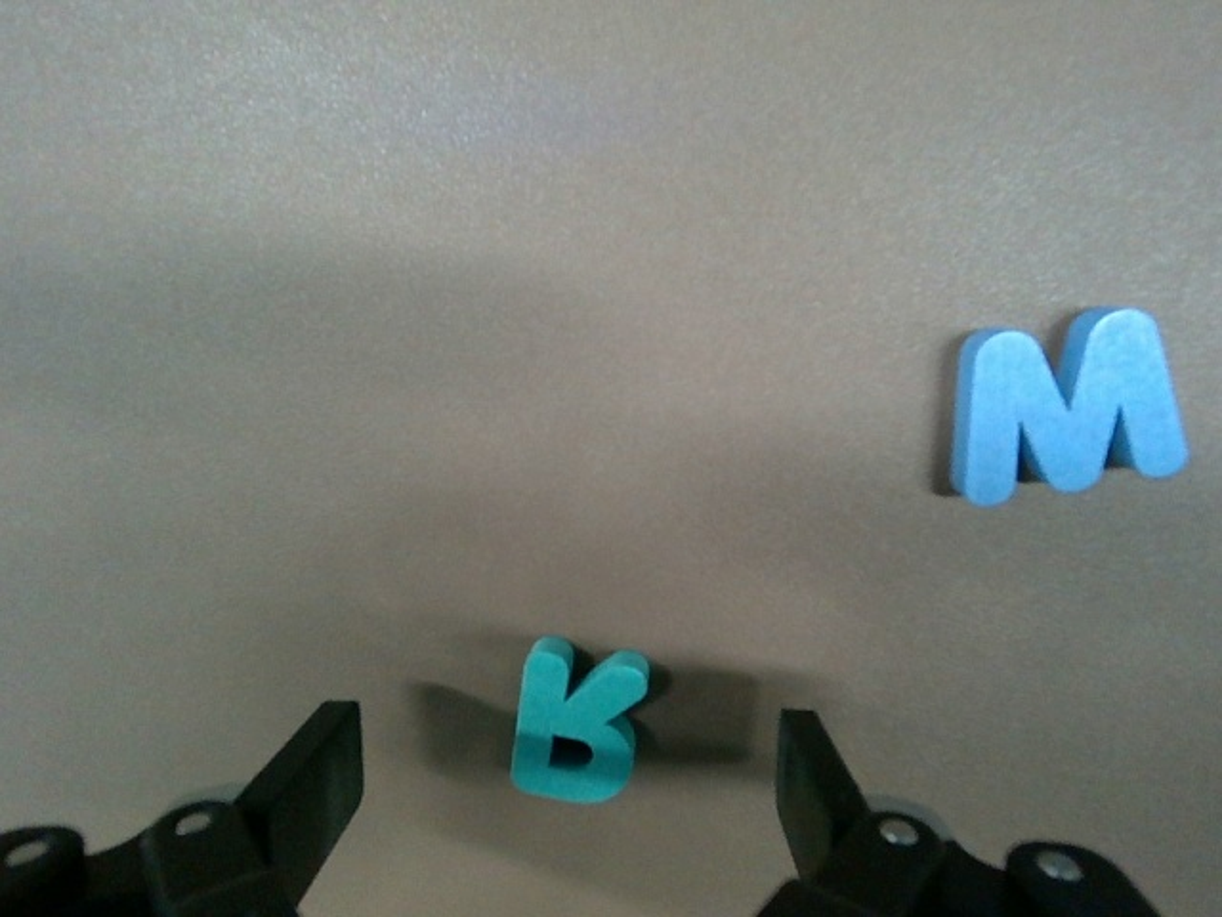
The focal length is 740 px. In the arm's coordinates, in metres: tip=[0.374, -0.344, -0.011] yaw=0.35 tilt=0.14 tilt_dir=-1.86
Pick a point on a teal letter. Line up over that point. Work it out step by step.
Teal letter: at (575, 721)
Spot straight below the gripper: (570, 746)
Offset right in the image ≈ 0.003 m
Offset up in the image ≈ 0.013 m
Image right, in the arm's axes = (cos(yaw), sin(yaw)) = (cos(0.35), sin(0.35)) = (0.939, 0.343)
Image up, in the arm's axes = (-sin(yaw), cos(yaw)) = (-0.343, 0.939)
Move = offset right × image right + offset up × image up = 0.003 × (0.939, 0.343) + 0.013 × (-0.343, 0.939) = (-0.002, 0.013) m
Goal = tip + move = (0.374, -0.344) + (-0.002, 0.013) = (0.372, -0.331) m
Length of the move = √((-0.002)² + 0.013²) = 0.013 m
Already lined up (within 0.02 m)? 0.013 < 0.02, so yes
